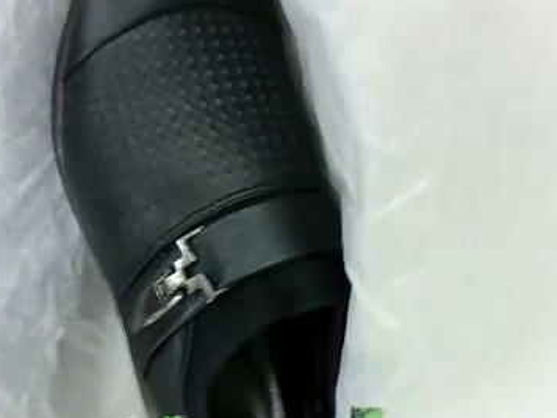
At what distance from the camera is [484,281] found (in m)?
0.18

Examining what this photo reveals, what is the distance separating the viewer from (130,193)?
0.598 ft

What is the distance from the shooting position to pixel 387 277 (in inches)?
6.51

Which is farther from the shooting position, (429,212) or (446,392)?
(446,392)

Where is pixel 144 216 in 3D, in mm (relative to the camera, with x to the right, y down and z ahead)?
(-43, 2, 179)

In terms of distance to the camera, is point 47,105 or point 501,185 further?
point 47,105

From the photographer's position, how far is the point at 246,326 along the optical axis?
0.16 metres

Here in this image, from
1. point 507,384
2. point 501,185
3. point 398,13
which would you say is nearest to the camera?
point 398,13

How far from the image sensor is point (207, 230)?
0.17 m

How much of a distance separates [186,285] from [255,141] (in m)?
0.05

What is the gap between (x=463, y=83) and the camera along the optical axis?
164 millimetres

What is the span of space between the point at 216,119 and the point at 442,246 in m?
0.08

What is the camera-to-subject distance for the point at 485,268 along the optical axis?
7.14 inches

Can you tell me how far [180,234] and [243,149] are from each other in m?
0.03

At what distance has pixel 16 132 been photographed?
0.21 metres

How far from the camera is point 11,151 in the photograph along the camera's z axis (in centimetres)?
21.1

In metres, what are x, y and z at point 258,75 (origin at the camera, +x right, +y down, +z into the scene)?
(-0.006, -0.042, 0.177)

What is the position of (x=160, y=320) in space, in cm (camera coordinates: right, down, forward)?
(-3.7, 3.4, 17.3)

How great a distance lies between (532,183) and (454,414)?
8.7 centimetres

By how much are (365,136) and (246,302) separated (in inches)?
2.26

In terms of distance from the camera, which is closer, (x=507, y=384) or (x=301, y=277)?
(x=301, y=277)

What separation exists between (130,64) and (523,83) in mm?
130

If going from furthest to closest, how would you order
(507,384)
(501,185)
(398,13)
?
(507,384), (501,185), (398,13)
